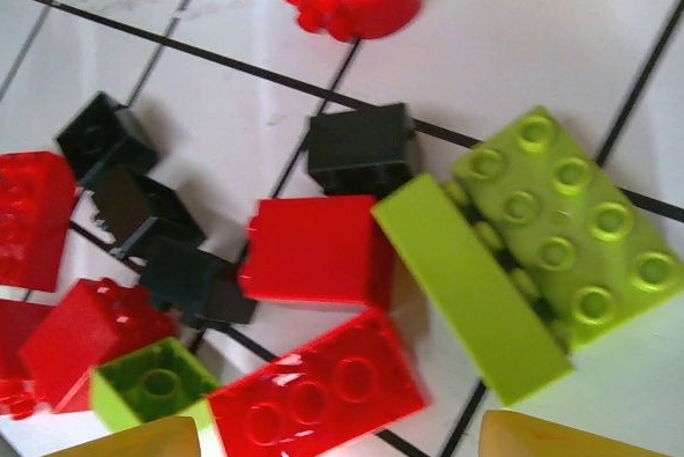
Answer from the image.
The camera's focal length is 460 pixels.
### Which side of the photo, top or bottom, should a crop start from so that the lime-green brick at [593, 253] disappears before the small green brick at [518, 354]?
top

### Suppose the lens faces south horizontally: is the lime-green brick at [593, 253] more to the west or east of the image centre?
west

